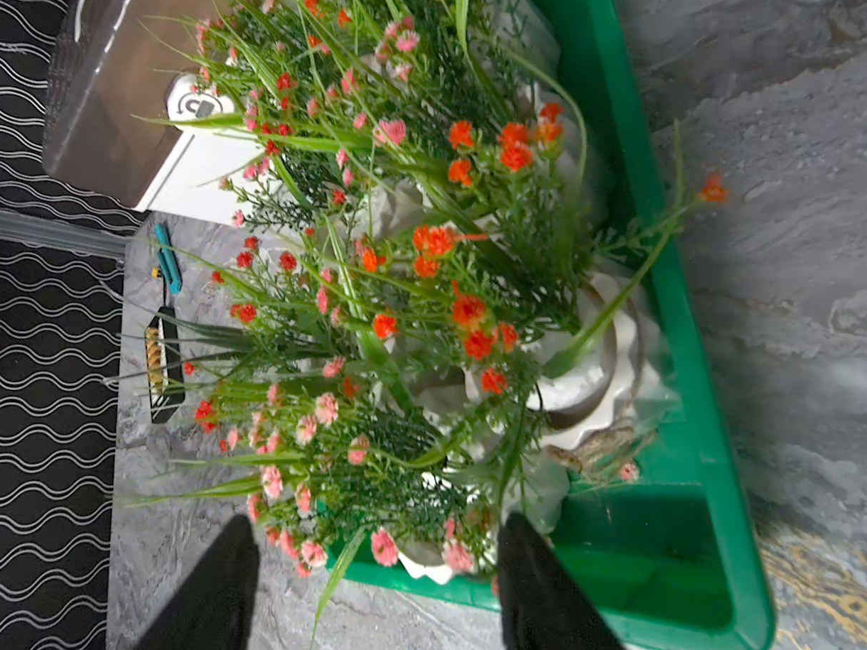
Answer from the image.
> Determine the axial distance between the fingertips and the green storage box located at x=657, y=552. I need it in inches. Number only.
3.7
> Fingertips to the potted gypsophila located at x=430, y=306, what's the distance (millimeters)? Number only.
96
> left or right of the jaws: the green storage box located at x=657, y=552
right
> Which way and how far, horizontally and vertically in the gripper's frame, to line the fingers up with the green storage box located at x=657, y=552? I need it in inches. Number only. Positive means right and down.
(5.4, 5.3)
